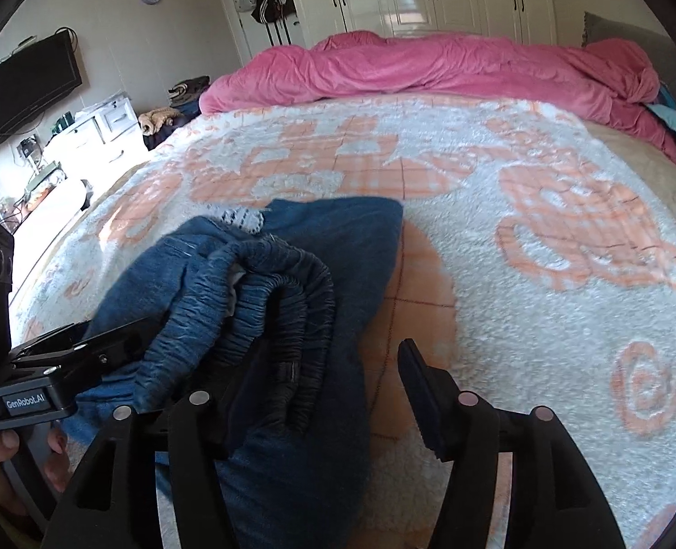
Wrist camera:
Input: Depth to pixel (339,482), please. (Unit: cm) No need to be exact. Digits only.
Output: 8
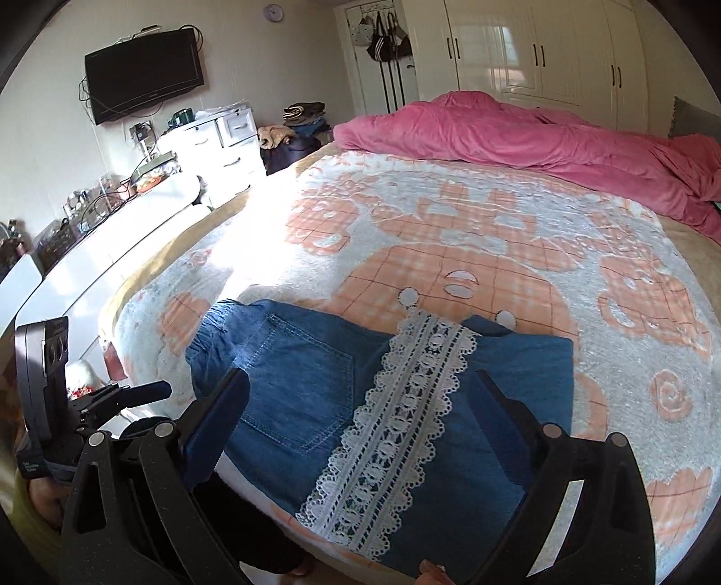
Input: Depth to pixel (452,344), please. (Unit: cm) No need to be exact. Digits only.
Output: 22
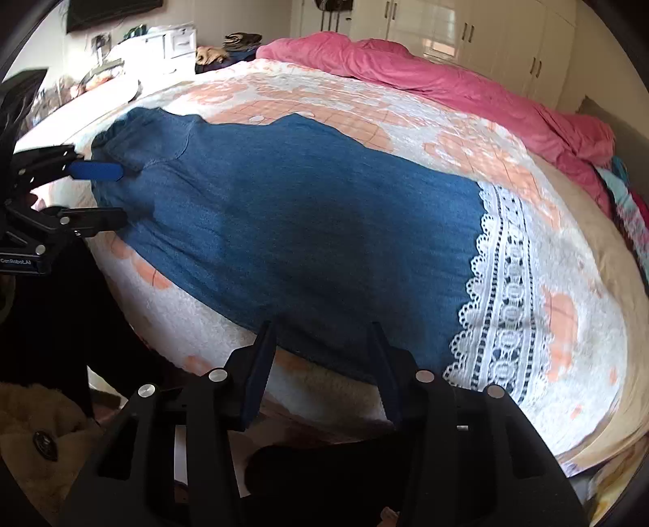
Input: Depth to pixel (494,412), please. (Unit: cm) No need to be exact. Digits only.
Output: 5
